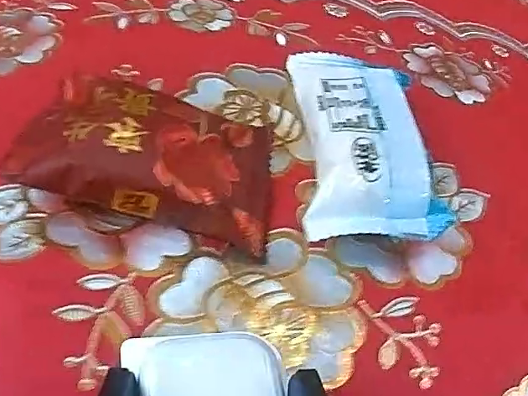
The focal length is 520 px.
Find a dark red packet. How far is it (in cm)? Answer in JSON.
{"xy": [120, 147], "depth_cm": 13.7}
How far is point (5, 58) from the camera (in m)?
0.18
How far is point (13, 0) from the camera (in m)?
0.20
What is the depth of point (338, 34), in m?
0.21
